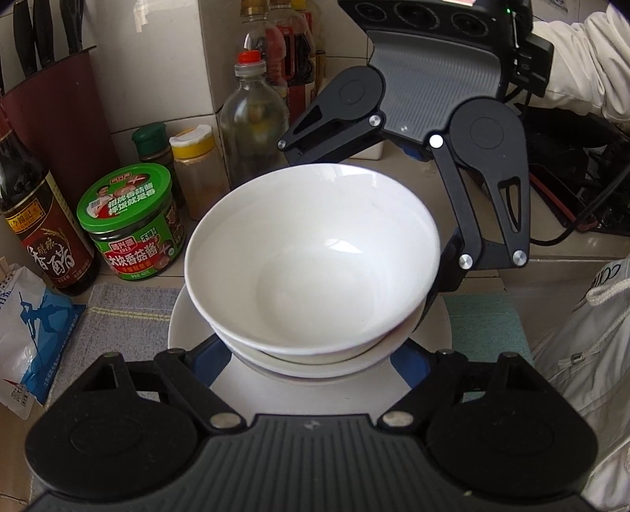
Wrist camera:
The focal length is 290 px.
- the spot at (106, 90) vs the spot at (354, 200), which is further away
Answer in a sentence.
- Depth comparison of the spot at (106, 90) and the spot at (354, 200): the farther is the spot at (106, 90).
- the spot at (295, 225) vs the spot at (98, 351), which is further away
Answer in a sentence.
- Depth comparison of the spot at (295, 225) and the spot at (98, 351): the farther is the spot at (98, 351).
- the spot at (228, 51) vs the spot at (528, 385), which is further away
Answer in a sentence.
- Depth comparison of the spot at (228, 51) and the spot at (528, 385): the farther is the spot at (228, 51).
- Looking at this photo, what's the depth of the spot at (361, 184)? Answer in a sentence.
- The spot at (361, 184) sits 14.7 cm from the camera.
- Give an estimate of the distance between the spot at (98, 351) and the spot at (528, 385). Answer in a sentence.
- The 3D distance between the spot at (98, 351) and the spot at (528, 385) comes to 29.2 cm.
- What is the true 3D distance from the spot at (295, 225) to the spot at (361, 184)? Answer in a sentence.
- The distance separating the spot at (295, 225) and the spot at (361, 184) is roughly 4.2 cm.
